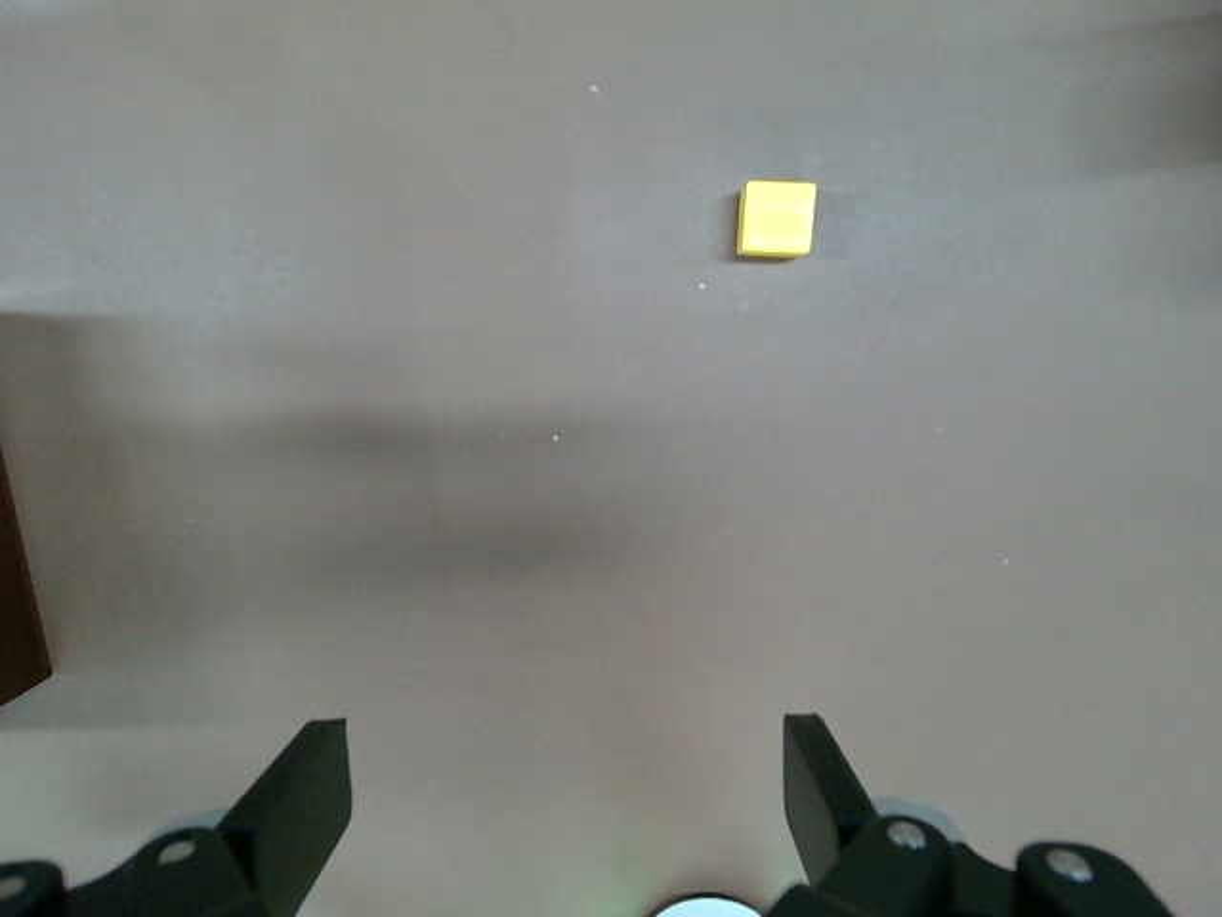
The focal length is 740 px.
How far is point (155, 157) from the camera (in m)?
0.606
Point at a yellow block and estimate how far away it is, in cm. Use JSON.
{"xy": [774, 209], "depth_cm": 53.0}
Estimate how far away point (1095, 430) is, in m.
0.586
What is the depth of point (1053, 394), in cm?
58.3
